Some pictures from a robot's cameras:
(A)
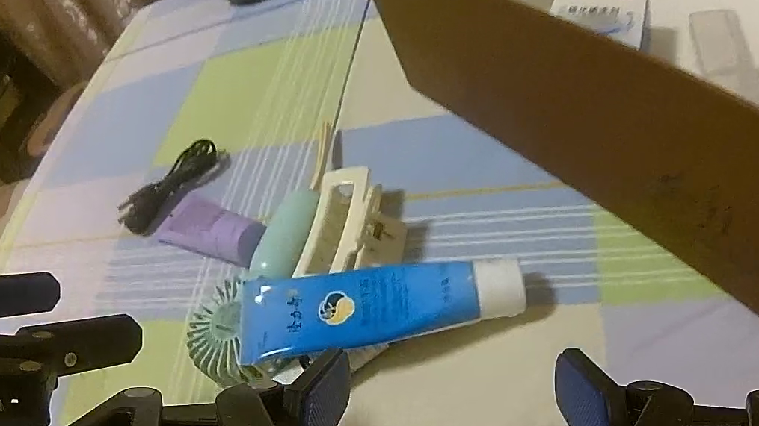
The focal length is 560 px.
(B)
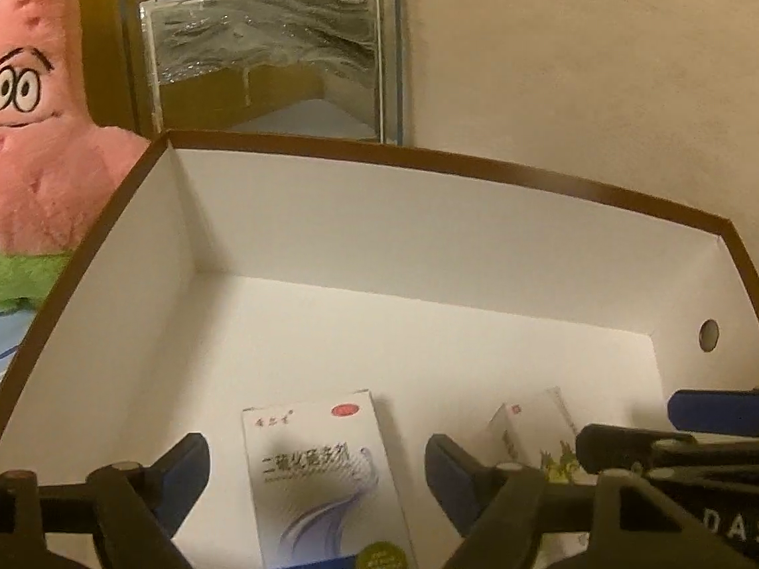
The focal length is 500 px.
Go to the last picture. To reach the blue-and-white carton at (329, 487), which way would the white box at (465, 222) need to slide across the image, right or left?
left
